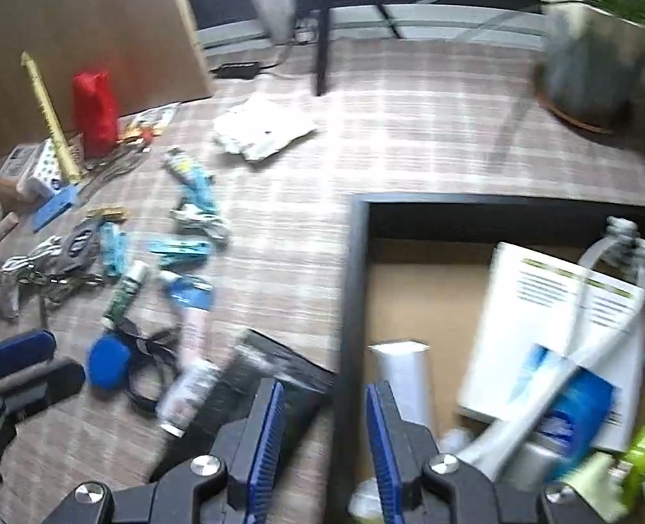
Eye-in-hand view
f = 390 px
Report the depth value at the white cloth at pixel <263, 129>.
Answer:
39.0 cm.
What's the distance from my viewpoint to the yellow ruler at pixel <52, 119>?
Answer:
43.7 cm.
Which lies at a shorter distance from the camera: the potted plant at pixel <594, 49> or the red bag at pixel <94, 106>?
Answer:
The potted plant.
